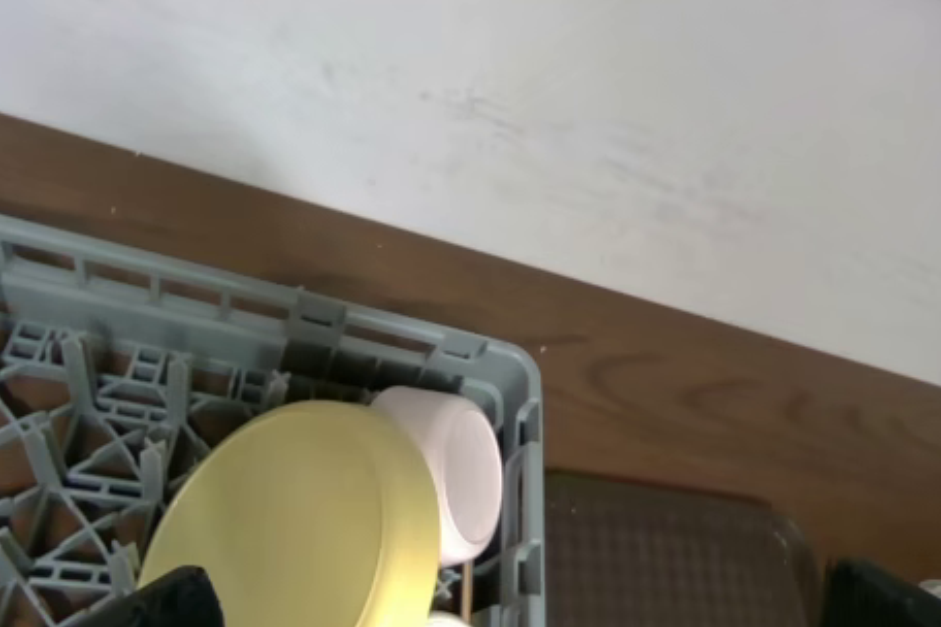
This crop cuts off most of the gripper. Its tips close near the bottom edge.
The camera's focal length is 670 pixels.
Would a 5 in advance of the TCP along its approach vector fall short of the round yellow plate at column 304, row 512?
yes
do i go right to grab the round yellow plate at column 304, row 512?
no
